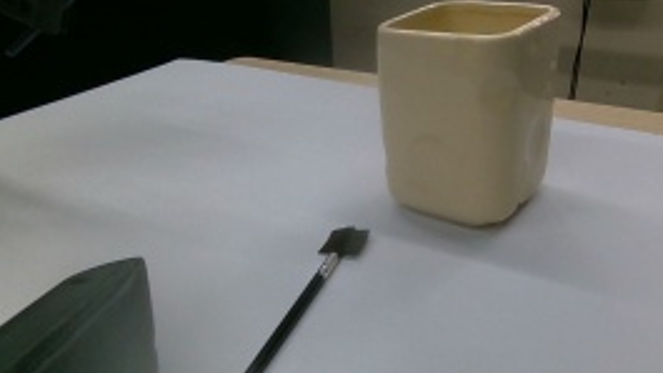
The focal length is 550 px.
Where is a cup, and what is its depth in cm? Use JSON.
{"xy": [466, 48], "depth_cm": 26.0}
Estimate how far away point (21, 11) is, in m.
0.319
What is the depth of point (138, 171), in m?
0.428
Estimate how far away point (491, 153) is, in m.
0.286
